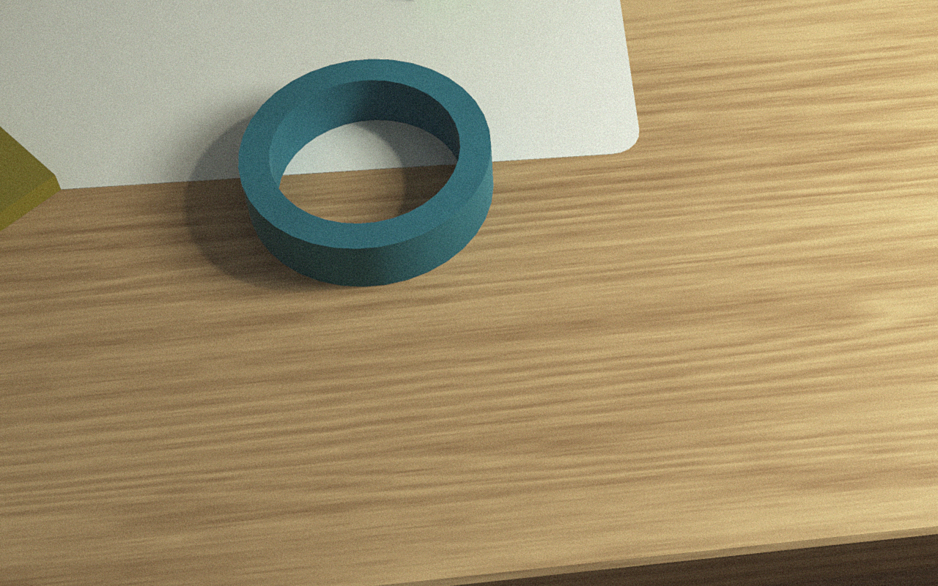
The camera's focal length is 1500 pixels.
Question: Give me the depth of the surface at (395, 94).
1: 0.175 meters
2: 0.093 meters
3: 0.623 meters
4: 0.330 meters
Answer: 3

Question: depth of the surface at (461, 245)
1: 0.281 meters
2: 2.624 meters
3: 1.246 meters
4: 0.591 meters
Answer: 4

Question: is the surface at (399, 339) further away than 1.3 meters from cam
1: No
2: Yes
Answer: 1

Question: Can you measure the surface at (829, 406) to the surface at (395, 94)?
1: 0.218 meters
2: 0.120 meters
Answer: 1

Question: please estimate depth for the surface at (829, 406)
1: 1.189 meters
2: 0.543 meters
Answer: 2

Question: how far is it the surface at (406, 302) to the surface at (461, 245)
1: 0.020 meters
2: 0.012 meters
3: 0.033 meters
Answer: 3

